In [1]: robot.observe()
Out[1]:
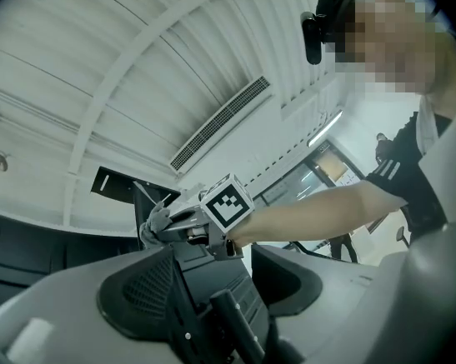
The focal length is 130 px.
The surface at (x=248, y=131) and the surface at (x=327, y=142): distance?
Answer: 3.29 m
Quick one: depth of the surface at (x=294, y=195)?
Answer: 3.47 m
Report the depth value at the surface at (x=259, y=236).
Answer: 0.21 m
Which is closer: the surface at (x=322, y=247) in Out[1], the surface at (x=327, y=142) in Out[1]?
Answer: The surface at (x=322, y=247) in Out[1]
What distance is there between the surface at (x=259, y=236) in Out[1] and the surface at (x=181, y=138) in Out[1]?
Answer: 1.54 m
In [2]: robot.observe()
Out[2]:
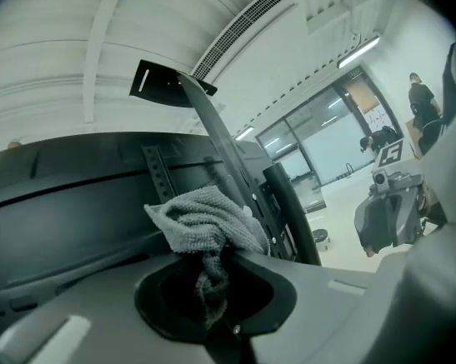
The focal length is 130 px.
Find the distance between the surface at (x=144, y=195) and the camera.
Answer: 0.18 m
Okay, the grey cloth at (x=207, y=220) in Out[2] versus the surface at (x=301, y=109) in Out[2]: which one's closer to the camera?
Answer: The grey cloth at (x=207, y=220) in Out[2]
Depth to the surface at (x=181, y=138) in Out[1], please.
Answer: 1.46 m
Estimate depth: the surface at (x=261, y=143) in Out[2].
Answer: 3.81 m
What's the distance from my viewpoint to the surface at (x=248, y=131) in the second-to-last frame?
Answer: 1.48 m
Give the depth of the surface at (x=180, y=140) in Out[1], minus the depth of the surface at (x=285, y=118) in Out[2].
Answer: -1.82 m
